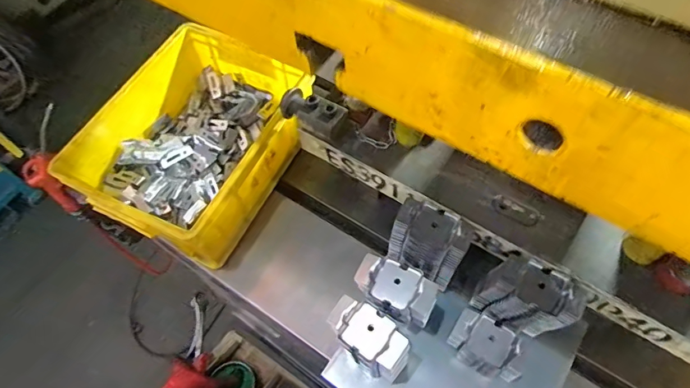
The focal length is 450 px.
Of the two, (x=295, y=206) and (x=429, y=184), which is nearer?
(x=429, y=184)

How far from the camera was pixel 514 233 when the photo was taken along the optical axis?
1.818 feet

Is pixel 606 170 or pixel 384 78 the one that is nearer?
pixel 606 170

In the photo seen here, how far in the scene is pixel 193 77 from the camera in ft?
2.64

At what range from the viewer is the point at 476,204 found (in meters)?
0.59

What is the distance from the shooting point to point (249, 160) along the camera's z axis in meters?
0.63

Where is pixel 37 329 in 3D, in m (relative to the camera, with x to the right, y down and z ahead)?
(-1.159, 0.511, 1.699)

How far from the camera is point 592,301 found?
528mm

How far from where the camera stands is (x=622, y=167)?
0.22 m

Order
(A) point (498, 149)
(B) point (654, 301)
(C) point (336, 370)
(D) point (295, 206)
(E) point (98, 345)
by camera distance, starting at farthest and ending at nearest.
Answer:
(E) point (98, 345), (D) point (295, 206), (C) point (336, 370), (B) point (654, 301), (A) point (498, 149)

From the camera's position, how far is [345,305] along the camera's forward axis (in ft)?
1.70

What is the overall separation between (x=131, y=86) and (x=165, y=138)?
96 millimetres

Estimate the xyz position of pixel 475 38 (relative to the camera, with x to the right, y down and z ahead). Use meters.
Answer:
(0.064, -0.076, 0.220)

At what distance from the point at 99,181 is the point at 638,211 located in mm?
724

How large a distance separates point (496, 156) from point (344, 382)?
43.2 cm

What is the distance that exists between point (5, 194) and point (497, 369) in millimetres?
1916

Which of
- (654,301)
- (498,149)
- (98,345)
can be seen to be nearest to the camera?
(498,149)

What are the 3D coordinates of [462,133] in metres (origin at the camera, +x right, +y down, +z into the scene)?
(0.072, -0.037, 0.276)

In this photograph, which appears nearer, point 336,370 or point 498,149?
point 498,149

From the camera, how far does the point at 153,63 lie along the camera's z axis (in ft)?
2.41

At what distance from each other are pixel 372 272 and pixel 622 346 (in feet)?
1.32

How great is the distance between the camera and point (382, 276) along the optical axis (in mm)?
532

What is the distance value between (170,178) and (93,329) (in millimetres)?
1337
